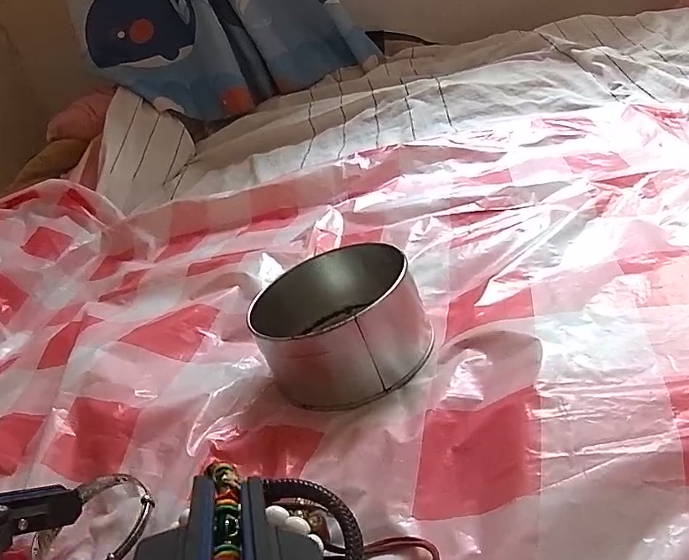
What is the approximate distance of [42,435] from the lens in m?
0.268

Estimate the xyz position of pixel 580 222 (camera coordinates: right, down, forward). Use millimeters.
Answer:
(164, -44, 331)

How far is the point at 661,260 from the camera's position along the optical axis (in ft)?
0.863

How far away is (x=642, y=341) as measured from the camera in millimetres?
214

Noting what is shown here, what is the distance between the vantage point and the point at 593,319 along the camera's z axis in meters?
0.241

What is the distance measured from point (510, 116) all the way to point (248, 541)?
2.209ft

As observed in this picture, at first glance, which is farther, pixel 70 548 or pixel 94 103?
pixel 94 103

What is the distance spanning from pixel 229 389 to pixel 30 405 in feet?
0.570

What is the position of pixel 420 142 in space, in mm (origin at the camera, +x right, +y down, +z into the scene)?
(88, -153, 559)

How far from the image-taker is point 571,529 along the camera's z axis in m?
0.152

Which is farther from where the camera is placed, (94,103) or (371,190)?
(94,103)

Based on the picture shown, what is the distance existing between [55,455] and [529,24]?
1.107 metres

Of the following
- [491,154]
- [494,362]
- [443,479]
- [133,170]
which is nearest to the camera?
[443,479]

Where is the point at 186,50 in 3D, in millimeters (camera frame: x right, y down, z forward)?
(-292, -478, 949)

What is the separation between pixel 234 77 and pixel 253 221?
1.681 ft

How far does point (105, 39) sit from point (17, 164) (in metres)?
0.409

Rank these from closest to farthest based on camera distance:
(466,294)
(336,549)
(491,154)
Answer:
(336,549), (466,294), (491,154)

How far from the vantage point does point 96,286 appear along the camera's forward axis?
57.0cm

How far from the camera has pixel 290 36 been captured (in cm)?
95.4

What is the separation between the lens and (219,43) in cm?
91.2

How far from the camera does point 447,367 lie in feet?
0.845

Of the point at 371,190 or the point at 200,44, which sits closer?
the point at 371,190

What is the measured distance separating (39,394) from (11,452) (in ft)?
0.207
